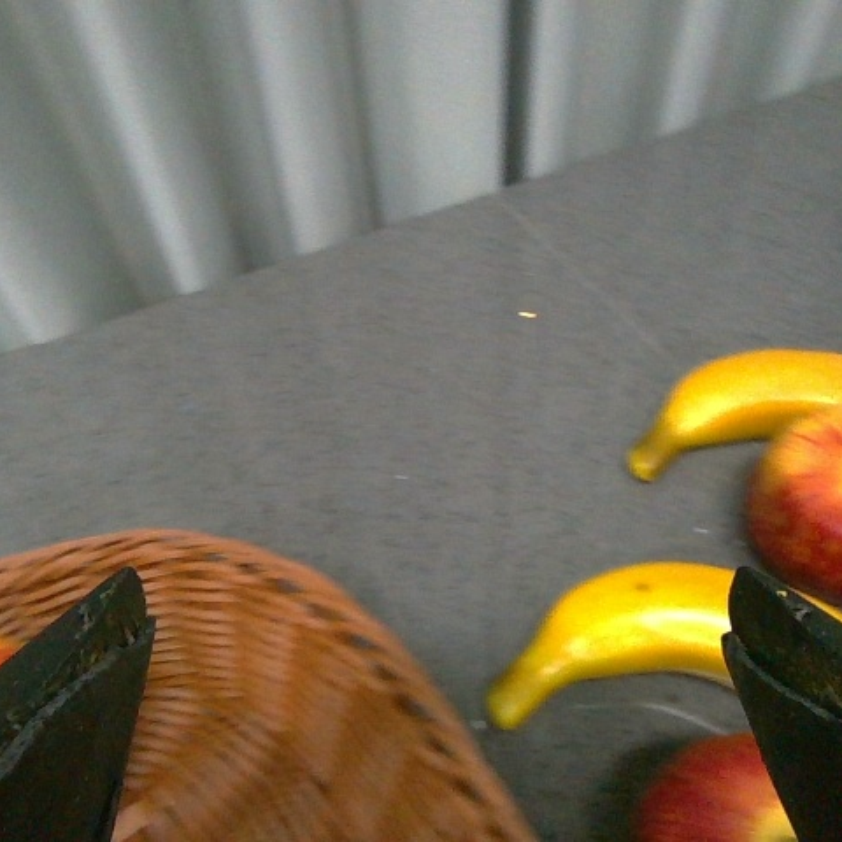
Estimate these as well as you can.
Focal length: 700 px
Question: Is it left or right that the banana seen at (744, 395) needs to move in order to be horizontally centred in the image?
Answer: left

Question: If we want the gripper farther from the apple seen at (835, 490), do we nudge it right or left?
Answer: left

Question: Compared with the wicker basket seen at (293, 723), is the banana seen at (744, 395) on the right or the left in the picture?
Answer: right

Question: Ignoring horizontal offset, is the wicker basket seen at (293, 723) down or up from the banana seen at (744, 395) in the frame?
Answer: down

